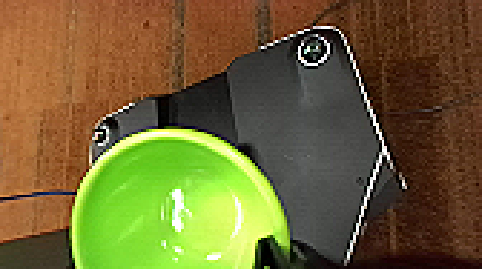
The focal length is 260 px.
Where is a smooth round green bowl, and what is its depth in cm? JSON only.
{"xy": [176, 210], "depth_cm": 16.4}
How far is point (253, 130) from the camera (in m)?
0.481
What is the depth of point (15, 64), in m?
1.255
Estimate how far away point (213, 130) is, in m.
0.562
